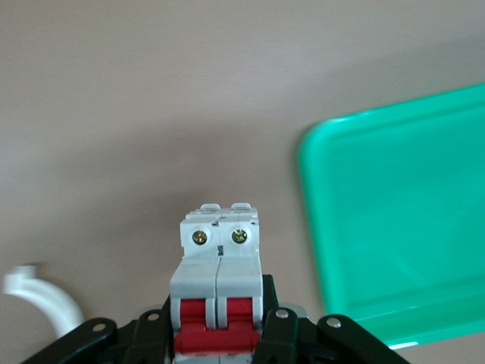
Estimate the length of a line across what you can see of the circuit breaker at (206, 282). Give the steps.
Actual span ≈ 3.6 cm
Edges: (170, 282), (263, 282)
Span in pixels = 263 - 170 = 93 px
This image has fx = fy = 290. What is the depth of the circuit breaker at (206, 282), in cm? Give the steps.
Distance = focal length * actual span / span in pixels = 290 * 3.6 / 93 = 11.2 cm
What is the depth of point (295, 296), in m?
0.330
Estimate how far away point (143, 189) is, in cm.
29.3
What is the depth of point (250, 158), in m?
0.290
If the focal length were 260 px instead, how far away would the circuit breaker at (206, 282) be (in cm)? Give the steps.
Distance = focal length * actual span / span in pixels = 260 * 3.6 / 93 = 10.1 cm
